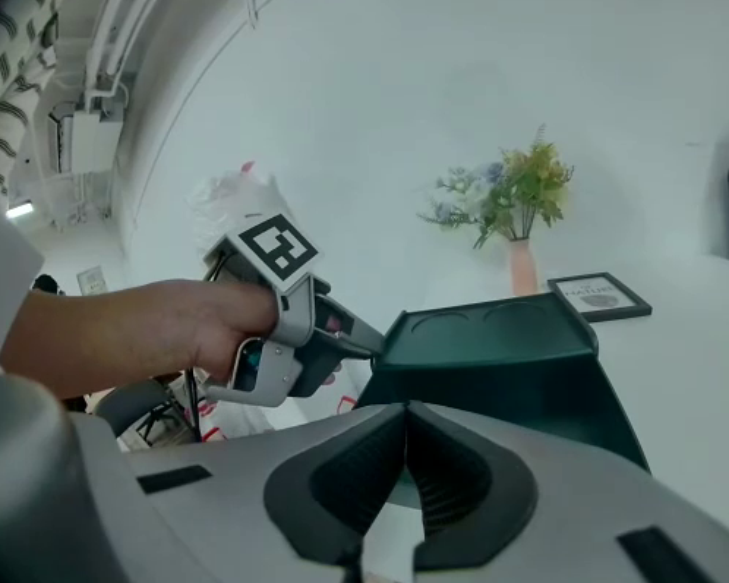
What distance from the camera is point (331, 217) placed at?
70.2cm

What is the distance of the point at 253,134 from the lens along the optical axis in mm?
745

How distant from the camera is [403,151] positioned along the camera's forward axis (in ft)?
1.723

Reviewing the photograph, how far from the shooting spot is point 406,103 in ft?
1.549

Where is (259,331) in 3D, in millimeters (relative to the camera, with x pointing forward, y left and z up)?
(166, 81, -30)

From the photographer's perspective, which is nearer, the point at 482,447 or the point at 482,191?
the point at 482,447

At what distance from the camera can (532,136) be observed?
358 mm

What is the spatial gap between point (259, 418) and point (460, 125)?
4.729 ft

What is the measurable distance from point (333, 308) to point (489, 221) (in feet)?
1.150

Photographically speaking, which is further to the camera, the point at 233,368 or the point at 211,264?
the point at 211,264

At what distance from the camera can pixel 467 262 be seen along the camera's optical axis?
54.2cm

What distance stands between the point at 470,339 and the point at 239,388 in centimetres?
23.5

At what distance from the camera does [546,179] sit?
26.8cm

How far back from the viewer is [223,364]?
15.3cm

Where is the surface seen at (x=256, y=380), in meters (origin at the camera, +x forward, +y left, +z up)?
(0.154, 0.081, -0.064)

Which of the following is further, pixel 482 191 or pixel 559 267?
pixel 559 267

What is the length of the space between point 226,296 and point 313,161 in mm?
658

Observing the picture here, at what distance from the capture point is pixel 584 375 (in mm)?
137

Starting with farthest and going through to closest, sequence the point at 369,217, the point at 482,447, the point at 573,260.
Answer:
the point at 369,217, the point at 573,260, the point at 482,447

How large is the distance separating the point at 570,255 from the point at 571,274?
0.050 meters

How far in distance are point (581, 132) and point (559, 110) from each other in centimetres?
7.3

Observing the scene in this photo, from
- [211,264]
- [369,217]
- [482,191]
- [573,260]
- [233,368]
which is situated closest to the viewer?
[233,368]

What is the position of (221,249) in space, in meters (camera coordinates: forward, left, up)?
(0.173, 0.120, 0.034)
